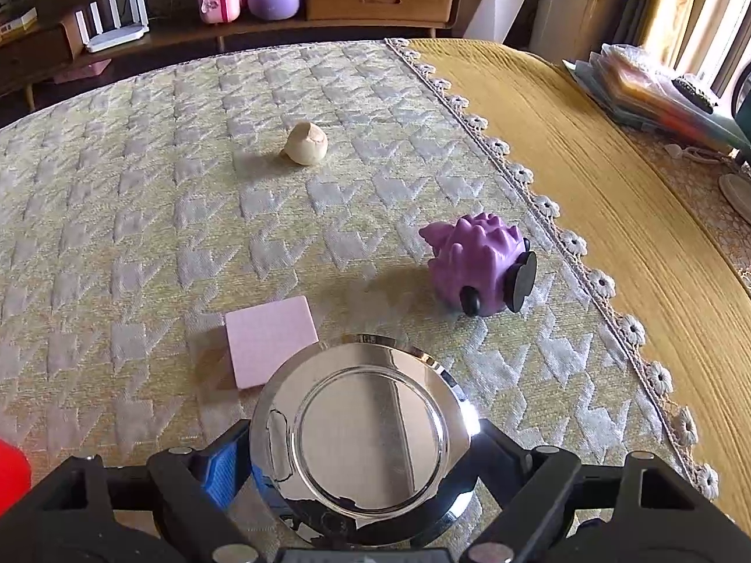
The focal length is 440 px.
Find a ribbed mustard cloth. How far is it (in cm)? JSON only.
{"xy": [659, 225], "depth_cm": 29.1}
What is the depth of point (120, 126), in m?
0.312
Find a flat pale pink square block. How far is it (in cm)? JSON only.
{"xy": [270, 338], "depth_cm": 20.4}
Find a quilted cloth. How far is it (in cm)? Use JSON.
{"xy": [77, 225], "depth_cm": 24.9}
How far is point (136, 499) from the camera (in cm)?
8.6
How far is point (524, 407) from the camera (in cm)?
20.4
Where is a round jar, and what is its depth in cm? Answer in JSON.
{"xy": [368, 435], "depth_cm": 12.3}
